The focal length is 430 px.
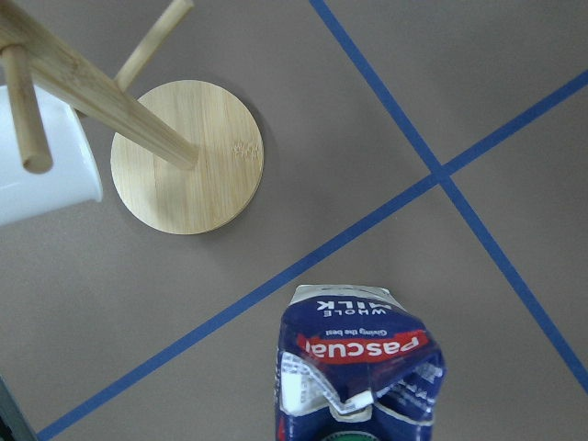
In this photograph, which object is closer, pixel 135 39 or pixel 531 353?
pixel 531 353

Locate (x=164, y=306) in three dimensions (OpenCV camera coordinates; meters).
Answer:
(-0.106, 0.068, 0.351)

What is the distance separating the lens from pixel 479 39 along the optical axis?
346 millimetres

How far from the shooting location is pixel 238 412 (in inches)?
13.42

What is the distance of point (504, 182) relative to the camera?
0.337 meters

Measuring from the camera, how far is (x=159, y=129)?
10.45 inches

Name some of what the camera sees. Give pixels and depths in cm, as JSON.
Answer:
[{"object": "milk", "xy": [359, 367], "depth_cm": 16.6}]

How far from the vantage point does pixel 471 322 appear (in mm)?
332

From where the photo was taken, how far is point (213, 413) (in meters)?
0.342

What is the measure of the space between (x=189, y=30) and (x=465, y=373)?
360mm

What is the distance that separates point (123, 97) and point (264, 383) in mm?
236

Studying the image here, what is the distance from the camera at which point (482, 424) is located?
1.072ft

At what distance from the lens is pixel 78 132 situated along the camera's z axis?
20.9cm

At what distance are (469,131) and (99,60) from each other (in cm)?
31.7

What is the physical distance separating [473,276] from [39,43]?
1.026ft

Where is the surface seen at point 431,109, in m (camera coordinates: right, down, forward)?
(0.111, -0.092, 0.345)

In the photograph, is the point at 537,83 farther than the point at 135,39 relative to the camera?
No
